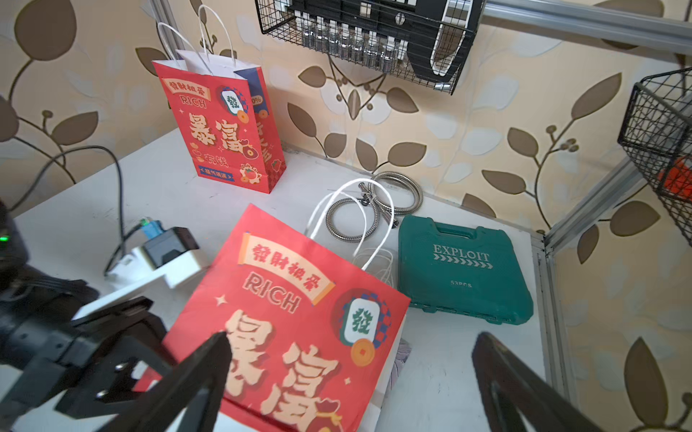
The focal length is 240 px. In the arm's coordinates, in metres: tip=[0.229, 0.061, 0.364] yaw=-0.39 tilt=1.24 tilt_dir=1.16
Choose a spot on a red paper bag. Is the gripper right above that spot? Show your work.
Red paper bag: at (308, 317)
Spot straight below the gripper: (337, 422)
Offset right in the image ≈ -0.036 m
Offset up in the image ≈ 0.075 m
Image right, in the arm's axes = (cos(yaw), sin(yaw)) = (cos(-0.39), sin(-0.39)) = (0.925, -0.380)
Image up, in the arm's axes = (-sin(yaw), cos(yaw)) = (0.380, 0.925)
Move = offset right × image right + offset up × image up = -0.036 × (0.925, -0.380) + 0.075 × (0.380, 0.925) = (-0.005, 0.083) m
Goal = tip + move = (0.229, 0.061) + (-0.005, 0.083) = (0.224, 0.144) m
Distance to move = √((-0.005)² + 0.083²) = 0.083 m
Lined up (within 0.02 m)? 0.083 ≥ 0.02, so no
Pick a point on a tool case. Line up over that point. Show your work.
Tool case: at (460, 272)
Spot straight below the gripper: (337, 422)
Offset right in the image ≈ 0.232 m
Offset up in the image ≈ 0.227 m
Image right, in the arm's axes = (cos(yaw), sin(yaw)) = (cos(-0.39), sin(-0.39)) = (0.925, -0.380)
Image up, in the arm's axes = (-sin(yaw), cos(yaw)) = (0.380, 0.925)
Move = offset right × image right + offset up × image up = 0.232 × (0.925, -0.380) + 0.227 × (0.380, 0.925) = (0.301, 0.122) m
Goal = tip + move = (0.229, 0.061) + (0.301, 0.122) = (0.530, 0.183) m
Distance to move = √(0.301² + 0.122²) = 0.325 m
Lined up before moving (within 0.02 m)? 0.325 ≥ 0.02, so no
